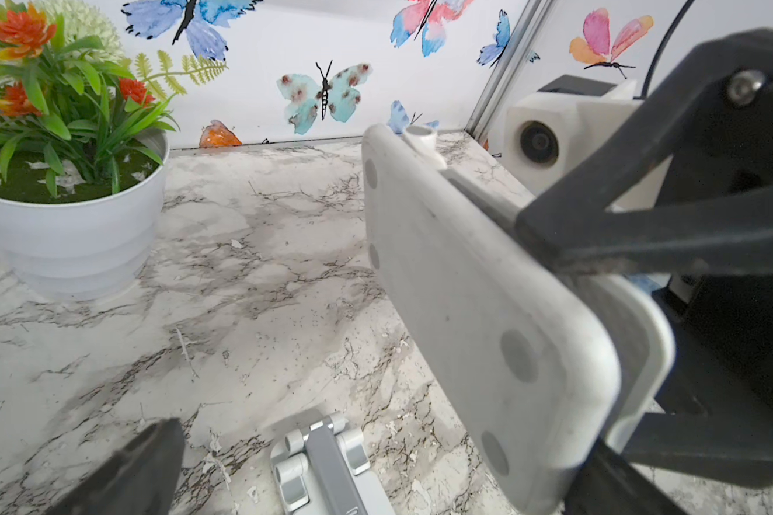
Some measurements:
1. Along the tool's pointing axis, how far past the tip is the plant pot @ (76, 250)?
~16.4 centimeters
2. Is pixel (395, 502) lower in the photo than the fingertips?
yes
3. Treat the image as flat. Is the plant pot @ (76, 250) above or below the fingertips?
above
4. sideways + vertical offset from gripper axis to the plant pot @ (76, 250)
19.3 centimeters left, 5.0 centimeters down
